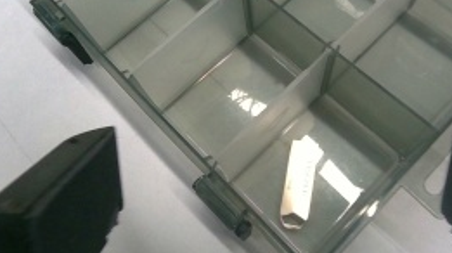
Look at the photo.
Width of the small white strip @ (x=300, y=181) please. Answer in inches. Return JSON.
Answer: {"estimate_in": 0.5}
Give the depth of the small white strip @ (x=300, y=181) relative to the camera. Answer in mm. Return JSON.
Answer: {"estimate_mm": 159}
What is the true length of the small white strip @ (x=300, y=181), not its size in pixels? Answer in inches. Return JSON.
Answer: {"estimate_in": 1.6}
